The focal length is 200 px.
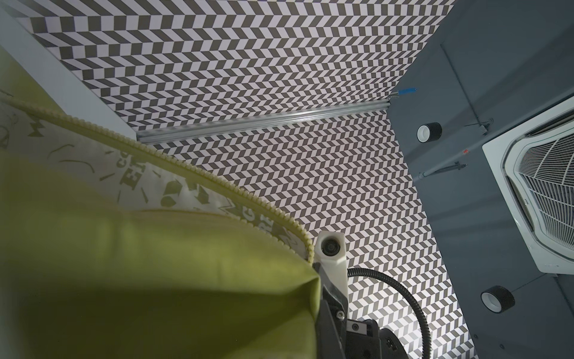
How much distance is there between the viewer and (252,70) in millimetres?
559

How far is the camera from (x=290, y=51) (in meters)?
0.538

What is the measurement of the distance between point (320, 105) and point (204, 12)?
469mm

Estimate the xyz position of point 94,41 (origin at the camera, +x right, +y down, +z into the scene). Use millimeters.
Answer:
(-405, -273, 392)

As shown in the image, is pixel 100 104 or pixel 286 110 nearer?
pixel 100 104

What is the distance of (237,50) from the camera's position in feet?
1.622

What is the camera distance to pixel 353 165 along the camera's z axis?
0.788 metres

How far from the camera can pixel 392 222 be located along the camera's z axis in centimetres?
75.9

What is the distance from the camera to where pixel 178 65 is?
486 mm

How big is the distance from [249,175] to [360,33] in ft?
1.695

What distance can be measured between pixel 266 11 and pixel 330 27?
16.5 cm

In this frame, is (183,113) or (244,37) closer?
(244,37)

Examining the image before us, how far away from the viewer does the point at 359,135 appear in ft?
2.700

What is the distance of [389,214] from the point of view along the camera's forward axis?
30.11 inches

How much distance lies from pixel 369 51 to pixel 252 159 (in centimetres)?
49.2

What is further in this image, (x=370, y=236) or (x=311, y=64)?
(x=370, y=236)

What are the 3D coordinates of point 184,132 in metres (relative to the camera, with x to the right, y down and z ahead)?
(-0.402, -0.188, 0.684)

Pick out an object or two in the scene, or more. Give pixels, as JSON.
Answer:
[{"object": "zipper teeth", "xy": [221, 181]}]
